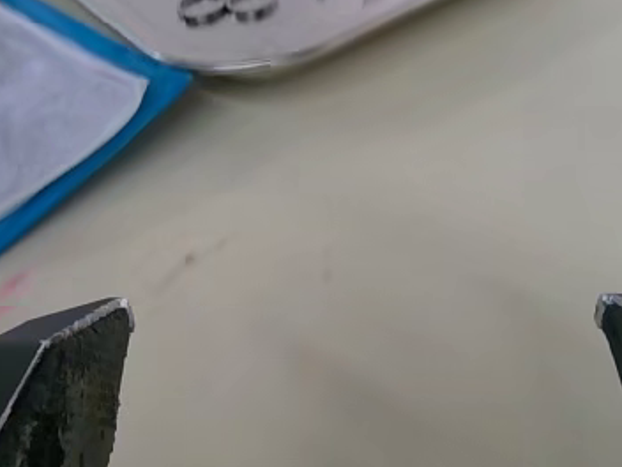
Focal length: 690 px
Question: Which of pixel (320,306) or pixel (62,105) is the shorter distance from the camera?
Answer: pixel (320,306)

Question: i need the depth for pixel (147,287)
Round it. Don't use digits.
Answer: eight inches

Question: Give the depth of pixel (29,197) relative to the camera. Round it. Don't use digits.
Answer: eight inches

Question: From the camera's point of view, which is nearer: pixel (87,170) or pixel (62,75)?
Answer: pixel (87,170)

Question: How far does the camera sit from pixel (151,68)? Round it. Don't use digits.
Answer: nine inches

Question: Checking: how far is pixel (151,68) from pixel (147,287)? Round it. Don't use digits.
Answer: three inches

